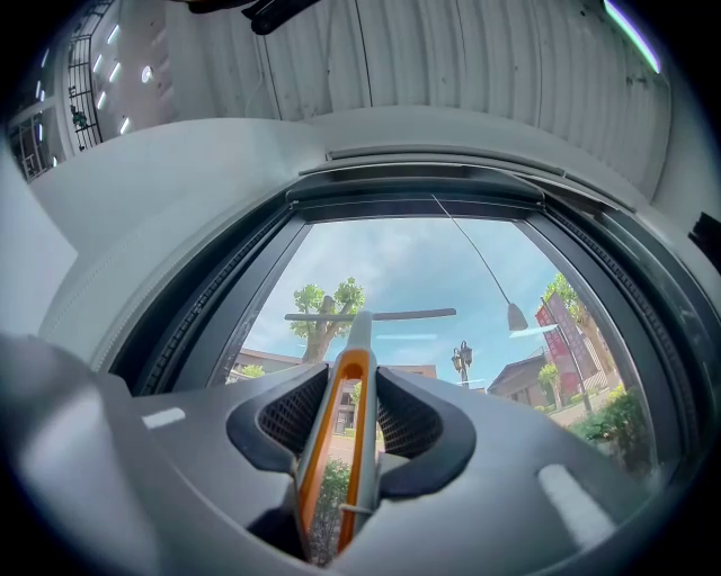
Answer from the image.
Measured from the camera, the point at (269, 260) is 14.3 in away.
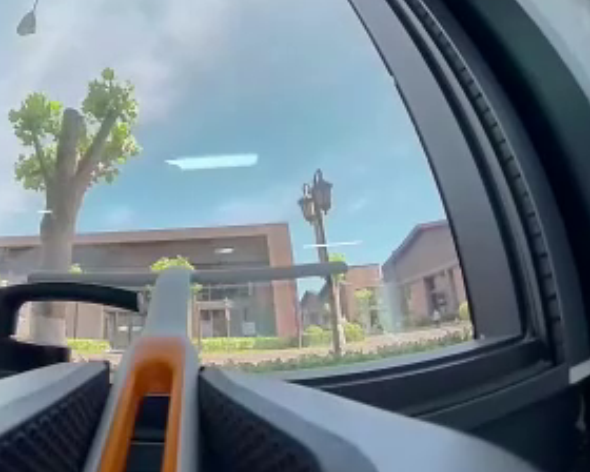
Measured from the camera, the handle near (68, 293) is 6.9 in away.
